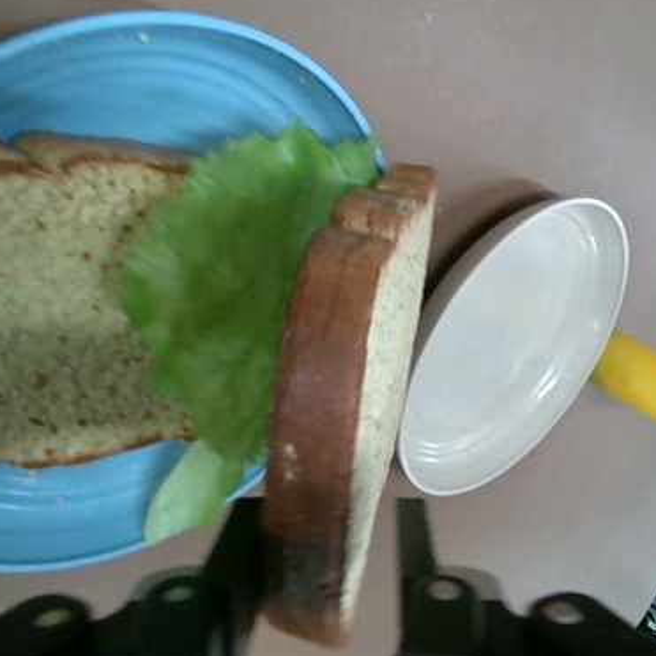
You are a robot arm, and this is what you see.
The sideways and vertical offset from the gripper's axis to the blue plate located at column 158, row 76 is 2.2 inches to the left and 4.7 inches up.
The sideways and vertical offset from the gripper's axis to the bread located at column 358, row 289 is 0.3 inches to the right and 2.5 inches up.
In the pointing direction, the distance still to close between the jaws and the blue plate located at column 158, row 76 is 2.1 inches.
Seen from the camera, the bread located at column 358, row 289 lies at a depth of 4.8 inches.
